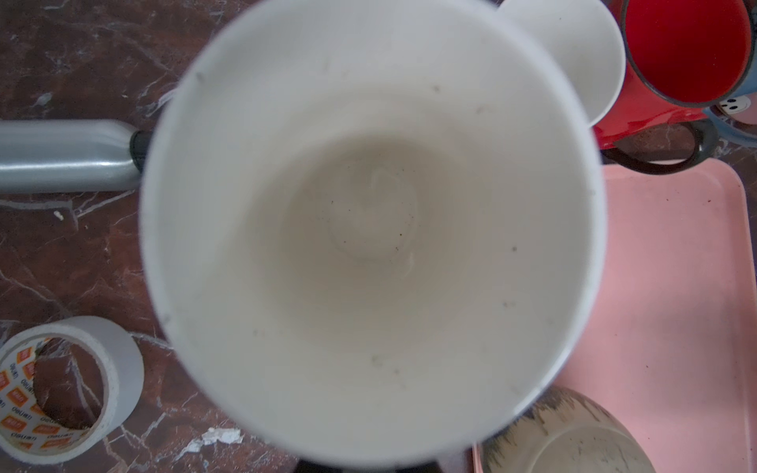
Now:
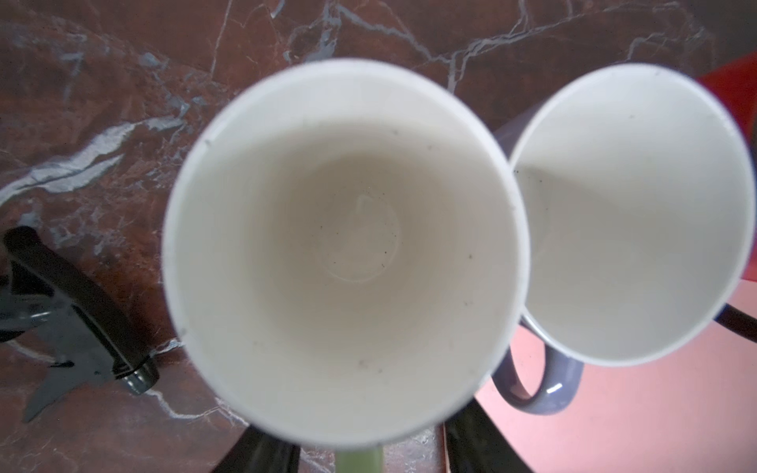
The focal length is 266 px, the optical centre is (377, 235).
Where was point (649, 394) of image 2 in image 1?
[610, 255]
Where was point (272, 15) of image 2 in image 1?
out of view
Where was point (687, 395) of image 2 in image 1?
[639, 258]
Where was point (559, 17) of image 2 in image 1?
out of view
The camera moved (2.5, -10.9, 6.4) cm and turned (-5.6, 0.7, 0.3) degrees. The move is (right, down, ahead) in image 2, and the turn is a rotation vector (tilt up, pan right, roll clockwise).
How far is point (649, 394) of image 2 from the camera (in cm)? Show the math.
Same point in image 1: (610, 255)
Lens distortion: small, but non-square pixels can throw off triangulation
Estimated depth ≈ 18.0 cm
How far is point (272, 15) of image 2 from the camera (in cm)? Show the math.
Same point in image 1: out of view, so can't triangulate
Estimated depth ≈ 15.2 cm
